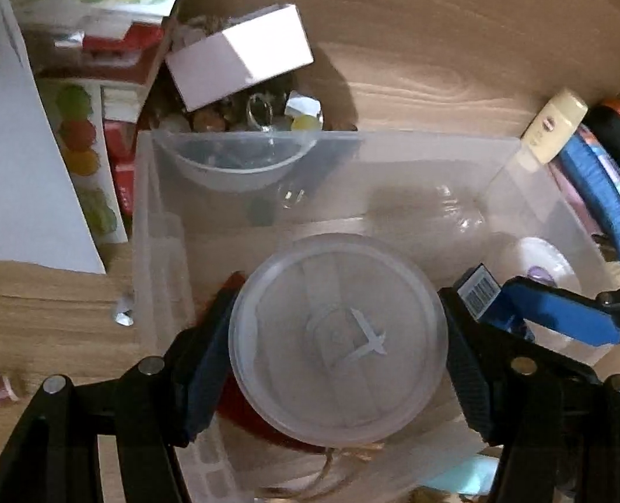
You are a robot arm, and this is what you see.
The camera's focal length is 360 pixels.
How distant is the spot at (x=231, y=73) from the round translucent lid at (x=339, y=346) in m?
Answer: 0.138
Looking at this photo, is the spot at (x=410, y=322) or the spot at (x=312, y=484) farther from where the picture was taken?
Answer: spot at (x=312, y=484)
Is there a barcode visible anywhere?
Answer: Yes, on a small box.
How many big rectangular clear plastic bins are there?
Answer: Just one.
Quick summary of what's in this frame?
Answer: Two dark gripper fingers are on either side of a round translucent lid over a clear plastic bin, with assorted small items around it on a wood-grain surface.
